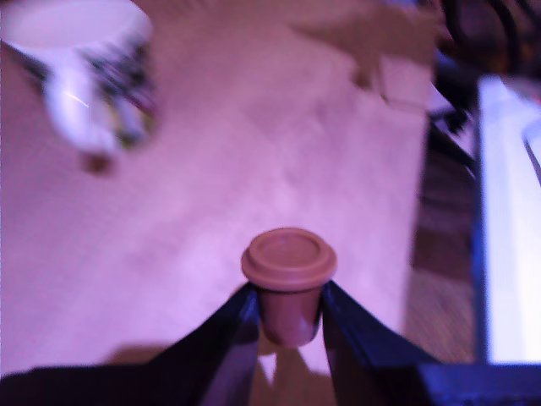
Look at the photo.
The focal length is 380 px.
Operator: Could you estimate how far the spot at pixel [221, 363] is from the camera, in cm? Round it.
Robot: ~8cm
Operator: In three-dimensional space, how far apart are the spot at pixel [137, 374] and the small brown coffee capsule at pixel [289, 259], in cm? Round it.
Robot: ~7cm
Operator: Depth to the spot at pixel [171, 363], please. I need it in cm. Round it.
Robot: ~8cm
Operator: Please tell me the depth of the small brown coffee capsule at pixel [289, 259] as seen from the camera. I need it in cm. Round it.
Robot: ~12cm
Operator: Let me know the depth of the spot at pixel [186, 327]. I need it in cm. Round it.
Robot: ~23cm
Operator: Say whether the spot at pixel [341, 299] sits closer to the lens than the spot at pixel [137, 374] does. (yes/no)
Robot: no
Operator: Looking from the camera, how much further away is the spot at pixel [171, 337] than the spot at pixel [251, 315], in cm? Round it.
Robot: ~12cm
